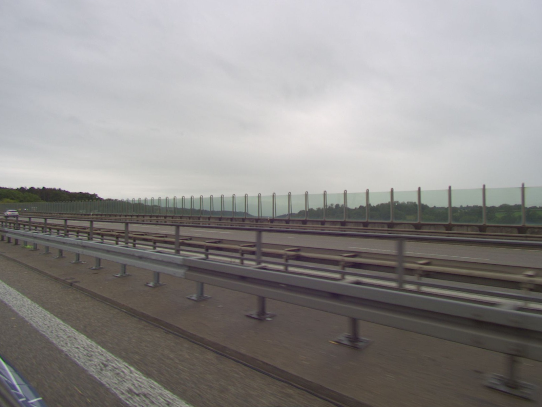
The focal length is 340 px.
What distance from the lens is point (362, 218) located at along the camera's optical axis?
26.8 metres

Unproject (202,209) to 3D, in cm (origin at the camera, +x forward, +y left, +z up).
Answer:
(4154, 839, -66)

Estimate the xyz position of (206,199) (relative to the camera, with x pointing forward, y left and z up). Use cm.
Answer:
(4051, 769, 43)

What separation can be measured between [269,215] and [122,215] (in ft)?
106

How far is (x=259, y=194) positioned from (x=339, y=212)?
31.8ft

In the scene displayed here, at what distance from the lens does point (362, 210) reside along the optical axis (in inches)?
1055

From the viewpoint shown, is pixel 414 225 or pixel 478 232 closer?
pixel 478 232

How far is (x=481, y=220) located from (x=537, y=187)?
11.3 ft

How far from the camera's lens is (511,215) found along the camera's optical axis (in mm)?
20161

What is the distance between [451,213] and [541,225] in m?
4.73

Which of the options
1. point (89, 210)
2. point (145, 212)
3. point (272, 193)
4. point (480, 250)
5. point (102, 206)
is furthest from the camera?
point (89, 210)

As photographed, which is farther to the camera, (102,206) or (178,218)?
(102,206)

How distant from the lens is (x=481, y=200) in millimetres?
21211

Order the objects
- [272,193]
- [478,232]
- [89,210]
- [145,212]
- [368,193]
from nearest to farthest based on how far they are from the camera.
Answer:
[478,232] → [368,193] → [272,193] → [145,212] → [89,210]

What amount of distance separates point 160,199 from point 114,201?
51.1 ft

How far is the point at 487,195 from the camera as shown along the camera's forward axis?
2101 centimetres

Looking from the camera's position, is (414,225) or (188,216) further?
(188,216)

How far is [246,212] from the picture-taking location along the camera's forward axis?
35.7 metres

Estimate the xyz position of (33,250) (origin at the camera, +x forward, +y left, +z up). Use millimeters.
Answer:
(11481, 7975, -1520)

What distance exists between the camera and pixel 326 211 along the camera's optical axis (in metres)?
29.1

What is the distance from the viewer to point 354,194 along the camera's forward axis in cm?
2728

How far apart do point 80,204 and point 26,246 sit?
64.4m

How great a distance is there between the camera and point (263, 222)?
111 feet
